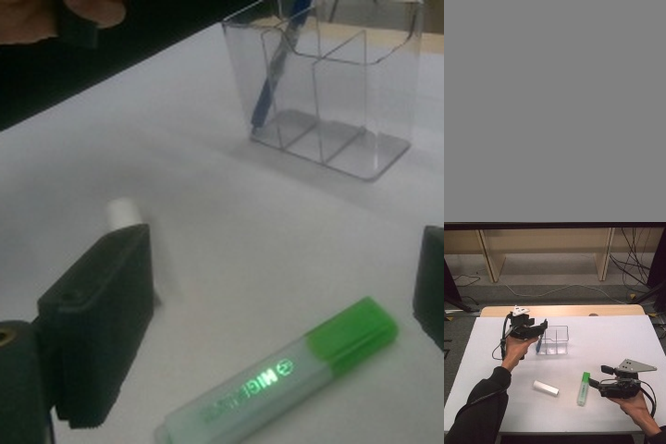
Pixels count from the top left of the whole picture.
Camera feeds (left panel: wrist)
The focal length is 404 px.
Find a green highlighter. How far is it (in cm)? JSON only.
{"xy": [281, 376], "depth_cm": 18.0}
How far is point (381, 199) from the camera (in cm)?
27.1
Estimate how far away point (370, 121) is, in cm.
25.1
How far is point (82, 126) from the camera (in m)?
0.446
